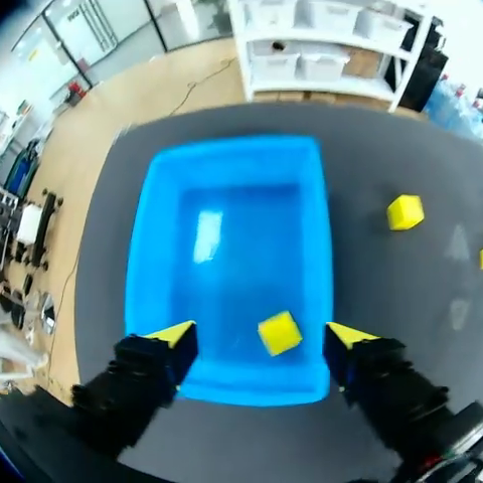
To grasp the yellow cube at (280, 332), the gripper must open about 3.5 cm.
